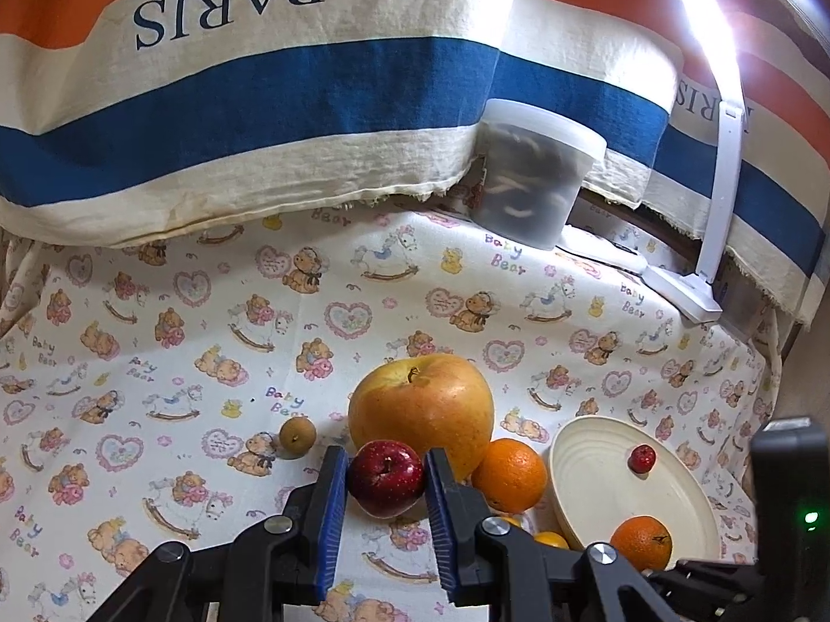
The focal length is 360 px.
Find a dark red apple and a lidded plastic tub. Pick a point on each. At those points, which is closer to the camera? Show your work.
Dark red apple: at (387, 489), depth ≈ 10.6 cm
Lidded plastic tub: at (537, 171), depth ≈ 22.2 cm
Depths: 10.6 < 22.2
Closer: dark red apple
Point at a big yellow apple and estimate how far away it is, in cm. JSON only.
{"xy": [422, 410], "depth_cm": 17.7}
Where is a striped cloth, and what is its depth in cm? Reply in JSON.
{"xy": [266, 119], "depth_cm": 16.9}
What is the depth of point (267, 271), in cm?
25.8
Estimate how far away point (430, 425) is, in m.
0.18
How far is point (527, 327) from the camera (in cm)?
27.8
